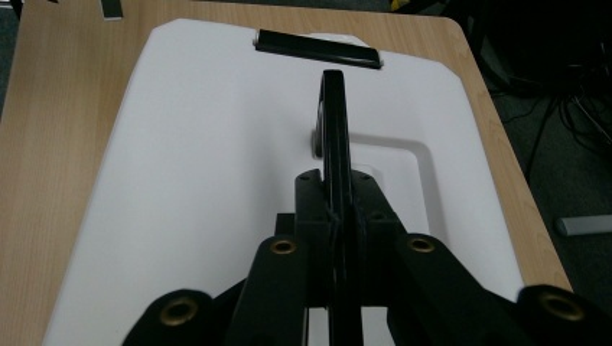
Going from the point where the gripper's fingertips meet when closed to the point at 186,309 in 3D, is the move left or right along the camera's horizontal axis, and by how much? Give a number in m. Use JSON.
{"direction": "left", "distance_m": 0.031}

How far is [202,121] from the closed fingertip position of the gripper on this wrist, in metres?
0.123

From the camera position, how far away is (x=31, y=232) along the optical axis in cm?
28.0

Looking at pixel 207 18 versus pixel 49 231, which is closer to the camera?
pixel 49 231

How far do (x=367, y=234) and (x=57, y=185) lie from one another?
33.8 cm

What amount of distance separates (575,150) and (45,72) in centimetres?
176.5

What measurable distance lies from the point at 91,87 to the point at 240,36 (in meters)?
0.217

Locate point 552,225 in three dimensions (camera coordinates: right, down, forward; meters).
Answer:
(0.929, 0.200, 1.173)

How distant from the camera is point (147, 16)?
0.393 m

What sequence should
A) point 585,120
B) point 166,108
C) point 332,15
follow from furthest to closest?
point 585,120, point 332,15, point 166,108

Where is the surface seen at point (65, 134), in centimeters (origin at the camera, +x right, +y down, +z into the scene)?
(-24.5, -3.9, 31.8)

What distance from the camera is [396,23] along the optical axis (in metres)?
0.483

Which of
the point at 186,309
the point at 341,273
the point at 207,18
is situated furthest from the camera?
the point at 207,18

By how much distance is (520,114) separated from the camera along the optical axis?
1.363 meters

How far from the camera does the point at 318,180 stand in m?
0.109

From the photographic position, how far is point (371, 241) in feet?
0.248

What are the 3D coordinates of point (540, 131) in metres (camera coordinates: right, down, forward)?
(1.002, -0.174, 1.328)

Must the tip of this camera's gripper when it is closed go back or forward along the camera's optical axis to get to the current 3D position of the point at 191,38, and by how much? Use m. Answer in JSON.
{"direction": "forward", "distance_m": 0.112}

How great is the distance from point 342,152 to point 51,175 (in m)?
0.327

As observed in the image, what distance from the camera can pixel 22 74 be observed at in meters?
0.333

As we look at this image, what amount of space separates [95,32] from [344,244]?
16.86 inches

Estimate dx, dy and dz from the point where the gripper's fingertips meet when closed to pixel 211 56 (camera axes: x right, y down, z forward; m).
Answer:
(-0.075, -0.089, 0.109)

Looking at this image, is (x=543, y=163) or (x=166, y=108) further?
(x=543, y=163)

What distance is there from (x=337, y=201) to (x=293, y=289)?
0.037 m

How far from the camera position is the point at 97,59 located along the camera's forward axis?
0.357 m

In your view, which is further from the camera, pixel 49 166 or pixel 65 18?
pixel 65 18

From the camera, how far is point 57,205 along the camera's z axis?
292 millimetres
